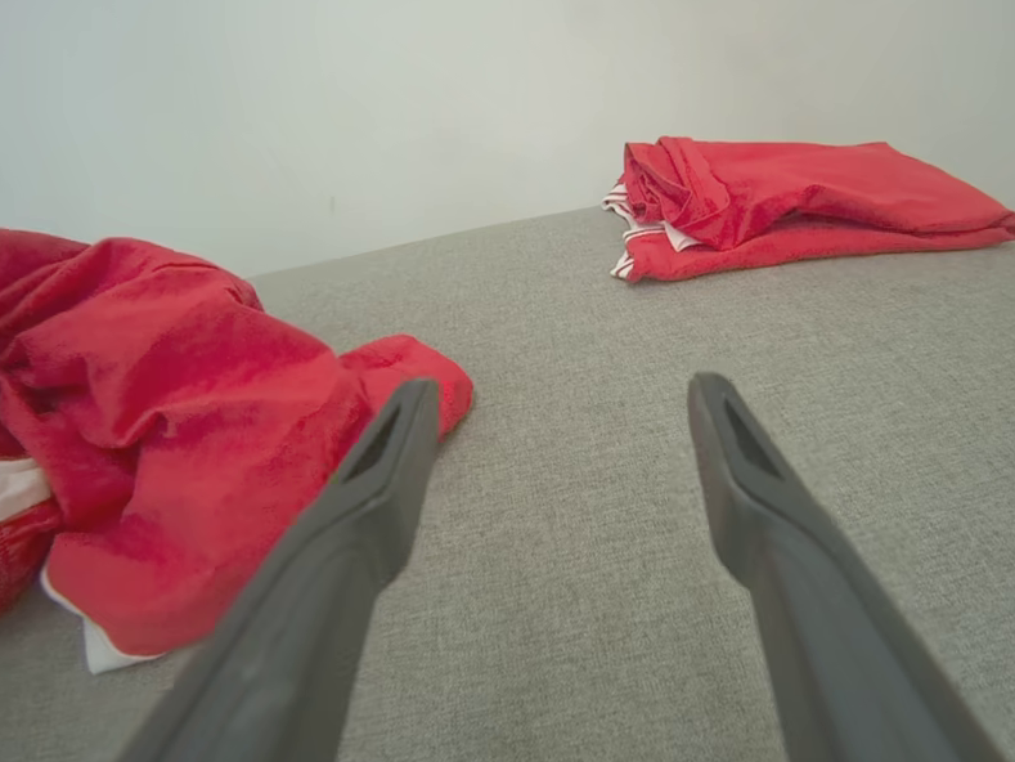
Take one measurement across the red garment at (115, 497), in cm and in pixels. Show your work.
Real span ≈ 14.2 cm
Opposite edges: (106, 241), (121, 657)
Span in the image = √((121 - 106)² + (657 - 241)²) = 416 px
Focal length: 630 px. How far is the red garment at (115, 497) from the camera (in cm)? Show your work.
Depth = focal length · real span / span in the image = 630 · 14.2 / 416 = 21.5 cm
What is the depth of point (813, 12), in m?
0.58
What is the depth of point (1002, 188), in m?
0.69
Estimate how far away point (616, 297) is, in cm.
33.0
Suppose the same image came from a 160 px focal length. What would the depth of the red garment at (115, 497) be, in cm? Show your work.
Depth = focal length · real span / span in the image = 160 · 14.2 / 416 = 5.5 cm
